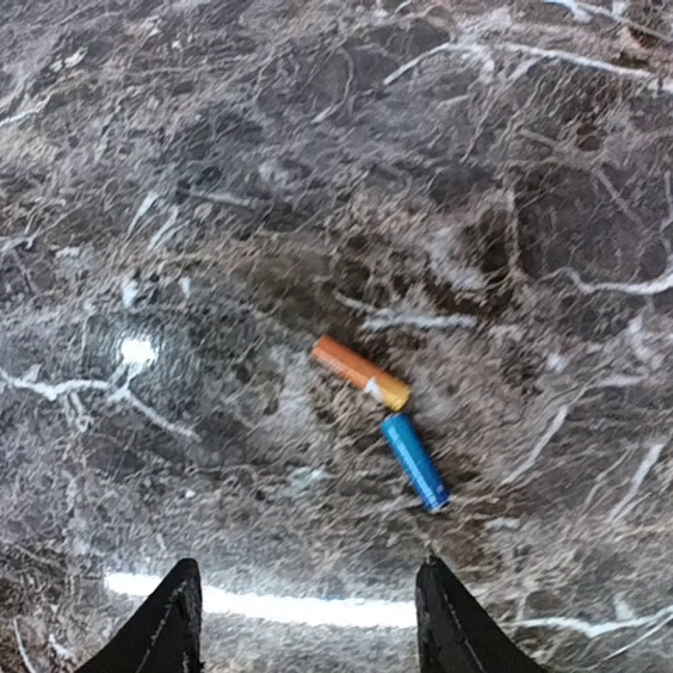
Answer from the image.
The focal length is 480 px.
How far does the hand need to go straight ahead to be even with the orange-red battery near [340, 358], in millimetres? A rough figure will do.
109

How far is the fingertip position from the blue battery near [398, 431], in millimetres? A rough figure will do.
102

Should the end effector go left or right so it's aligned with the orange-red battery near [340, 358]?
right

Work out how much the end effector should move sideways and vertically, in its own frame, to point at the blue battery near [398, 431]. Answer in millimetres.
right by 36; down by 27

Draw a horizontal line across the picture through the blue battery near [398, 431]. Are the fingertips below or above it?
below

